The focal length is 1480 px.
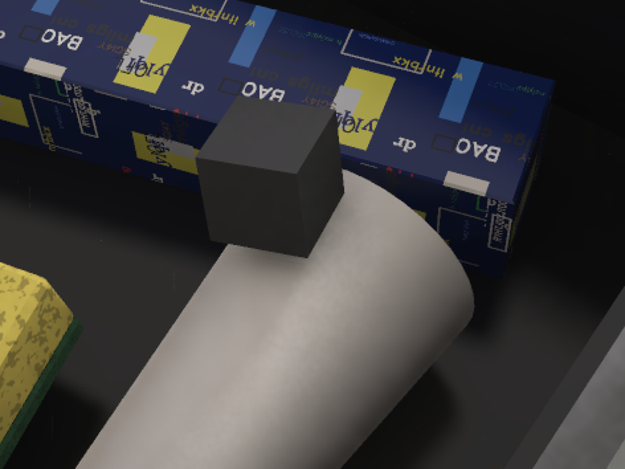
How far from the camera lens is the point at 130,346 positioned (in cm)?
42.3

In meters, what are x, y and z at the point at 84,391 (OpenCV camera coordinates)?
(-0.064, 0.044, 0.416)

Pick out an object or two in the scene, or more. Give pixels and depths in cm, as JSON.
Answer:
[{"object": "box", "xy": [187, 64], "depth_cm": 42.7}, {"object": "cup", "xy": [268, 387], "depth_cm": 35.0}, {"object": "cube", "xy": [272, 175], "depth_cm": 34.1}]

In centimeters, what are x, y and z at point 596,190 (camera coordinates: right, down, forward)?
(8.6, -1.3, 44.9)

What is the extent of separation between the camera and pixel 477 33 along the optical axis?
1.522ft

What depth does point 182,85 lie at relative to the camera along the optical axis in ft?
1.389

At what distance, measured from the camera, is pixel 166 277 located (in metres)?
0.436

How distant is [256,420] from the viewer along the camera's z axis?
0.347 metres

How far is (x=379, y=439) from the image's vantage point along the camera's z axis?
0.406 meters

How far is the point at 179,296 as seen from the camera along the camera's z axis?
17.01 inches

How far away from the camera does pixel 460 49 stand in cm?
47.5
